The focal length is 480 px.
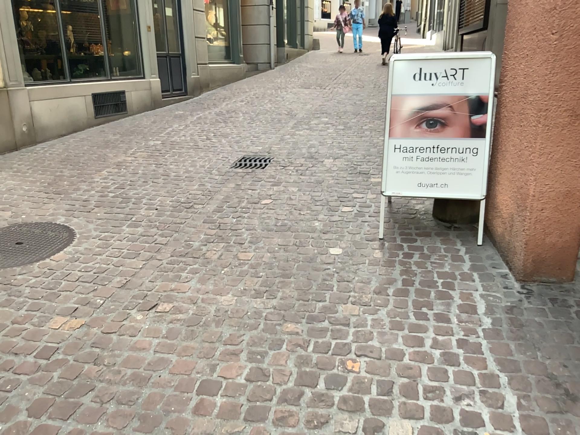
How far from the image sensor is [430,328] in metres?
2.25

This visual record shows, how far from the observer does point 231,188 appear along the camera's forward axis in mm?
4270

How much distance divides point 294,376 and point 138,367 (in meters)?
0.70

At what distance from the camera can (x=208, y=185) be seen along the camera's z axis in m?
4.34

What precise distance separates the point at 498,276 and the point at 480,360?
75 centimetres

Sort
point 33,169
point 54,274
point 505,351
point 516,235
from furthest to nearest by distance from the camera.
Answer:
point 33,169 > point 54,274 > point 516,235 > point 505,351

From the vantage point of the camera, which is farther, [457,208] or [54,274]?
[457,208]

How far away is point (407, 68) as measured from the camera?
9.92 feet

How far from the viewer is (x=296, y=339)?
2230 mm

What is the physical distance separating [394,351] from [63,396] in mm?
1401

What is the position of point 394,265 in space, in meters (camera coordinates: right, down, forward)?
(0.64, 0.28, 2.82)

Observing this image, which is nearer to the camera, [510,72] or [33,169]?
[510,72]

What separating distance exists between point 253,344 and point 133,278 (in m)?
1.01

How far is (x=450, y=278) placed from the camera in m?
2.65

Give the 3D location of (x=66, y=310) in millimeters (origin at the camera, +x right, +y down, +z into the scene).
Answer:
(-1167, 493, 2574)

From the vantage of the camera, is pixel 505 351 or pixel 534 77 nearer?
pixel 505 351

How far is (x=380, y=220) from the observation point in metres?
3.45

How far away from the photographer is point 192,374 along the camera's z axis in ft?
6.78

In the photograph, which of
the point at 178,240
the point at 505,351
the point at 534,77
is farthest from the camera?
the point at 178,240

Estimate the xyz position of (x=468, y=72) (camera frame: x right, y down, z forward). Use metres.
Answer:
(1.11, -0.88, 2.93)

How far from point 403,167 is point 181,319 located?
166cm

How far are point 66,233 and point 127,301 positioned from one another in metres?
1.14

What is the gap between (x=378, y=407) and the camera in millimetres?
1823
